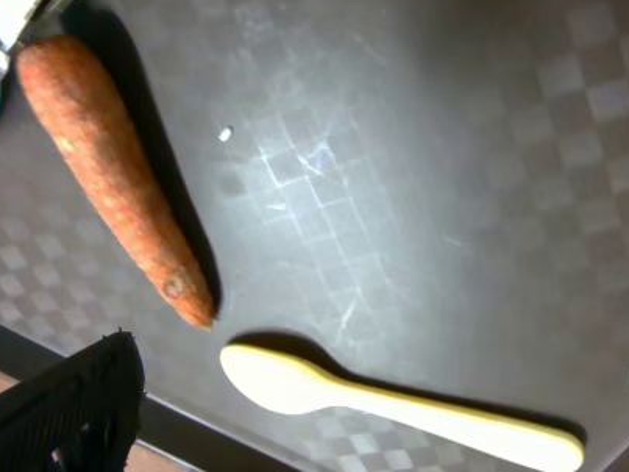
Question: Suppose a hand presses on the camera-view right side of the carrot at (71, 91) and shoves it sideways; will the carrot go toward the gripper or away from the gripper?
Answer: Away from the gripper

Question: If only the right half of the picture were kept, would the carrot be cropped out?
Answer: Yes

